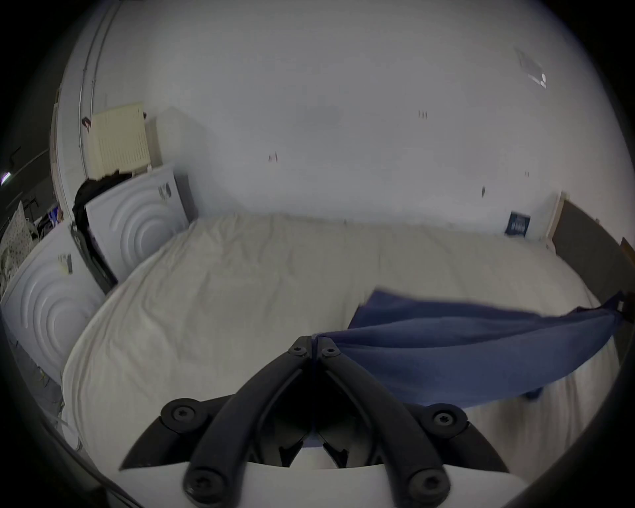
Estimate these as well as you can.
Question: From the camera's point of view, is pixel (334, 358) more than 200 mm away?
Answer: No.

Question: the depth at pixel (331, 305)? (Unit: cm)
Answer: About 38.9 cm.

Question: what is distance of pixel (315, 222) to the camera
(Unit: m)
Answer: About 0.742 m.

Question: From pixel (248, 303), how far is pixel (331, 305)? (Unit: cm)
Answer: About 18.5 cm.

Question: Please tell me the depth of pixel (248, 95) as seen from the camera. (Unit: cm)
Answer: About 62.2 cm.

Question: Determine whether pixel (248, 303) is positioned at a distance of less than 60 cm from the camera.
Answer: Yes.

